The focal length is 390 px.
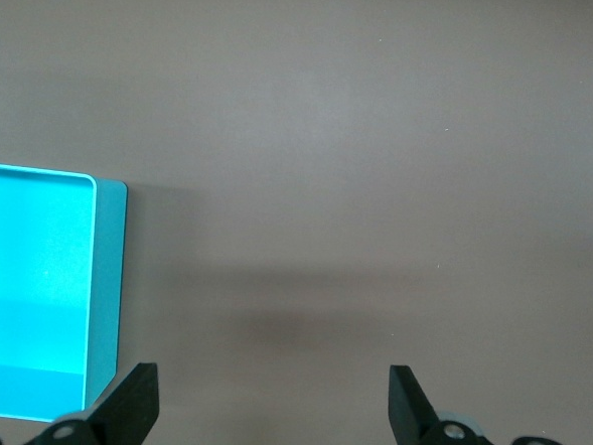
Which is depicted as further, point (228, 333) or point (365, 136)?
point (228, 333)

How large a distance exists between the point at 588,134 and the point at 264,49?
453 millimetres

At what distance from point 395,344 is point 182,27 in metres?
0.528

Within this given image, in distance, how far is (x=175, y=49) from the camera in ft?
1.723

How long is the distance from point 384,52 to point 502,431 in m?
0.568

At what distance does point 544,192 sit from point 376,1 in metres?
0.345

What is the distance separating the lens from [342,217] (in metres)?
0.542

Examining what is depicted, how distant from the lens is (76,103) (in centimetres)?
53.6

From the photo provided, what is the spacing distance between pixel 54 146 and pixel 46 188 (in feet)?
0.198

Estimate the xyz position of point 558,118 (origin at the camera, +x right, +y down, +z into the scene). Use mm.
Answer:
(354, -141, 519)

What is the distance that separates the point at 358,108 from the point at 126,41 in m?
0.327

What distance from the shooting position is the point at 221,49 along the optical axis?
1.716 ft

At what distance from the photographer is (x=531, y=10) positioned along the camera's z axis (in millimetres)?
506

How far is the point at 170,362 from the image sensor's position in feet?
1.873

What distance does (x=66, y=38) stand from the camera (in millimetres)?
528

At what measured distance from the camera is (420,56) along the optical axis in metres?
0.516

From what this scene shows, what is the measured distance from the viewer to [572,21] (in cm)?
50.6

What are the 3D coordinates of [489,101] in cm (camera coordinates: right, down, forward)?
(26.0, -16.3, 52.0)

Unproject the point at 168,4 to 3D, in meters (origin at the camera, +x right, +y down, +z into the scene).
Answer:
(-0.170, -0.291, 0.519)
